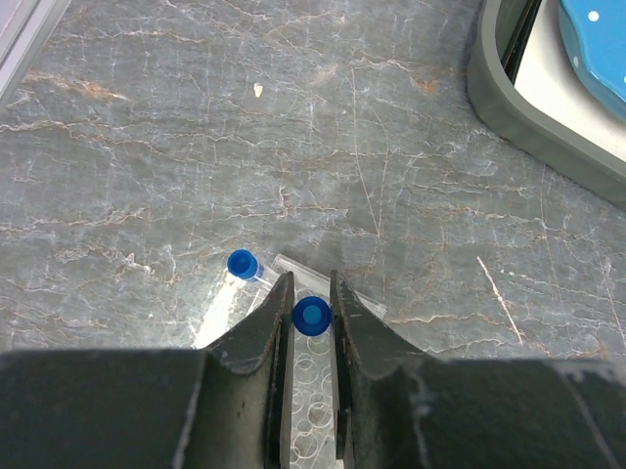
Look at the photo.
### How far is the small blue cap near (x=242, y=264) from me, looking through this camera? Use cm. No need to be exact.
18

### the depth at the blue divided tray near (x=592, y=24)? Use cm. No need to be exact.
25

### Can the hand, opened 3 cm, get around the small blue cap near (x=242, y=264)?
yes

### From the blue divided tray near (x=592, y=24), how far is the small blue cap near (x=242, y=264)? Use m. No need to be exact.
0.27

